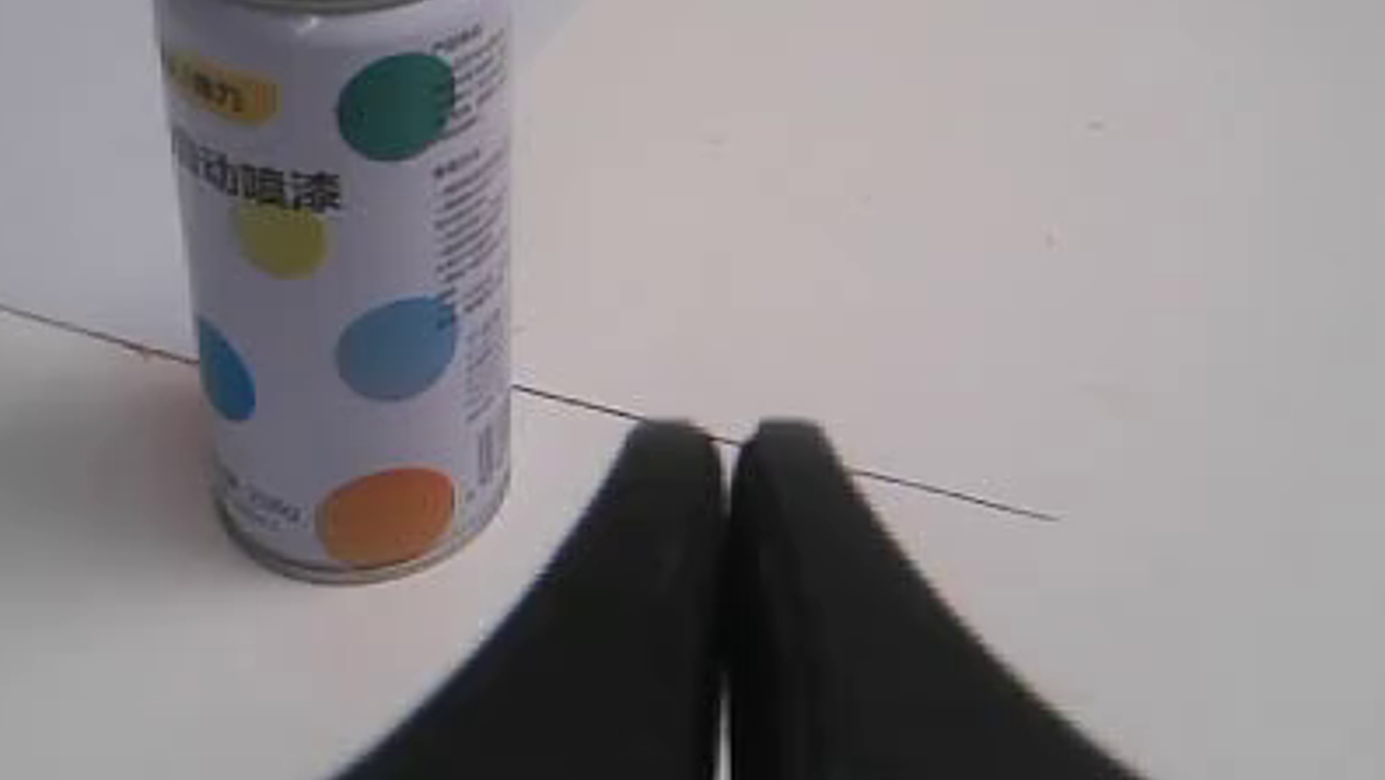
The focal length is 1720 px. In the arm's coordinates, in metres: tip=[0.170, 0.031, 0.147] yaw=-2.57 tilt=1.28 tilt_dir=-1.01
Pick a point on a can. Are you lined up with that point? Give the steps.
Can: at (337, 243)
Going straight down, the gripper lands: below the picture
Gap right in the picture ≈ -0.057 m
Gap up in the picture ≈ 0.150 m
Picture right, in the arm's axes = (cos(yaw), sin(yaw)) = (cos(-2.57), sin(-2.57)) = (-0.841, -0.541)
Picture up, in the arm's axes = (-sin(yaw), cos(yaw)) = (0.541, -0.841)
Move = gap right × picture right + gap up × picture up = -0.057 × (-0.841, -0.541) + 0.150 × (0.541, -0.841) = (0.129, -0.095) m
New position = tip + move = (0.170, 0.031) + (0.129, -0.095) = (0.299, -0.064) m
Distance to move = √(0.129² + (-0.095)²) = 0.160 m
Lined up (within 0.02 m)? 0.160 ≥ 0.02, so no
